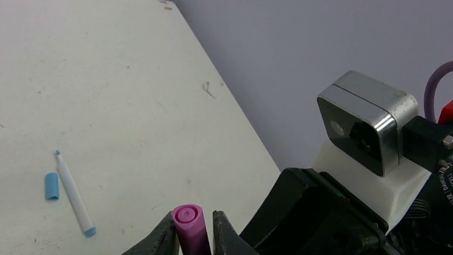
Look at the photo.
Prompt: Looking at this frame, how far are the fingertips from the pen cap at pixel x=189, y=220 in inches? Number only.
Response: 1.2

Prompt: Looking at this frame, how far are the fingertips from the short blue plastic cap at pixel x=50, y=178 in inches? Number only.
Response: 10.5

